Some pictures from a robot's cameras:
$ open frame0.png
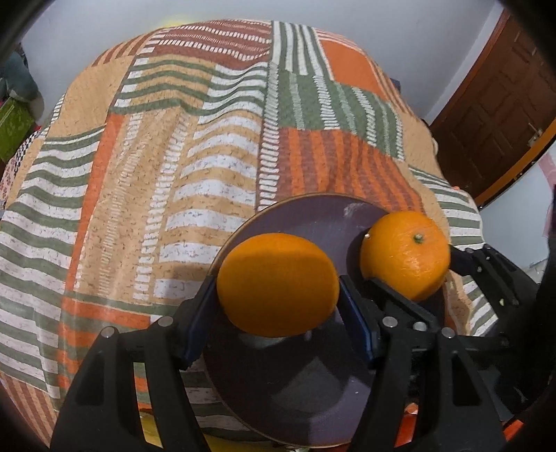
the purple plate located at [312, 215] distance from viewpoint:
15.9 cm
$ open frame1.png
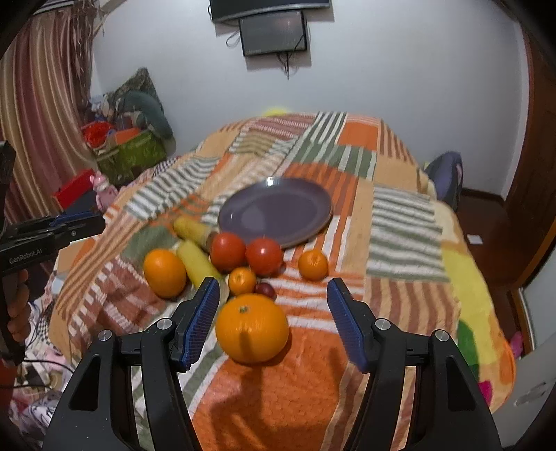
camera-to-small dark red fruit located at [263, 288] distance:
23.2 cm
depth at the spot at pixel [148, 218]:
39.3 cm
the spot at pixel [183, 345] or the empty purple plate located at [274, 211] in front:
the spot at pixel [183, 345]
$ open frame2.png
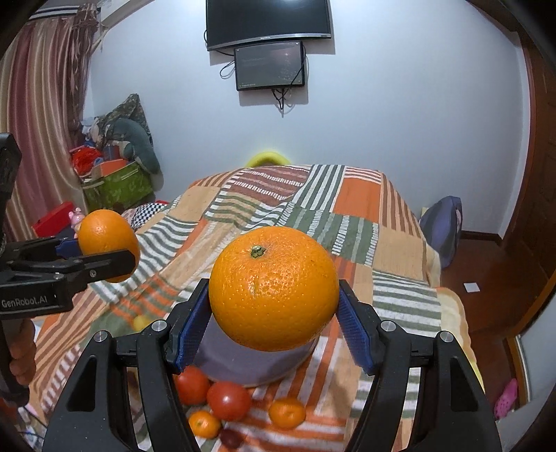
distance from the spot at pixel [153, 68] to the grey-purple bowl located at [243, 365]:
179.5 cm
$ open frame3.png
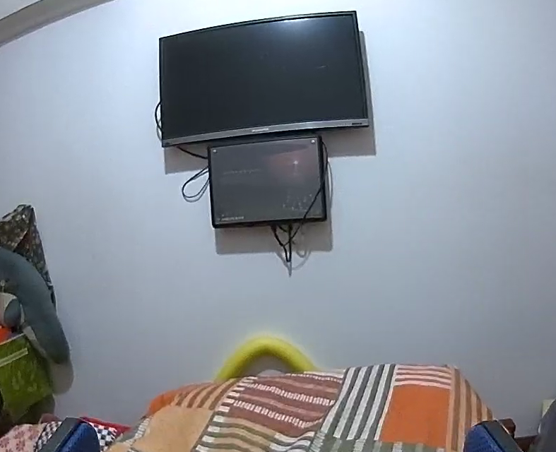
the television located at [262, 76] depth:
148.8 cm
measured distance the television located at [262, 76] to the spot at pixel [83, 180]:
82.7 cm
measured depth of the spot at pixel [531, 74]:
140.5 cm
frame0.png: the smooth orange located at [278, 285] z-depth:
8.8 cm
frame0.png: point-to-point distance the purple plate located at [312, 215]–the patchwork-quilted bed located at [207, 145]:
10.8 cm
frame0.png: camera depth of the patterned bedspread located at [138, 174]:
15.3 cm
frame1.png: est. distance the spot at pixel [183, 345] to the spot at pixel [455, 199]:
158.3 cm
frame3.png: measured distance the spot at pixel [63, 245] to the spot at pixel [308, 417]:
138.5 cm
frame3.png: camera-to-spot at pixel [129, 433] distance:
70.9 cm
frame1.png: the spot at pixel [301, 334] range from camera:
19.3 cm
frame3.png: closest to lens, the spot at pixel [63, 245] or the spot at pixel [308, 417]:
the spot at pixel [308, 417]
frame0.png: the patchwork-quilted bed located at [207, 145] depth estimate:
17.2 cm
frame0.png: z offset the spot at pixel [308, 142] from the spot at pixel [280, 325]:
11.7 cm
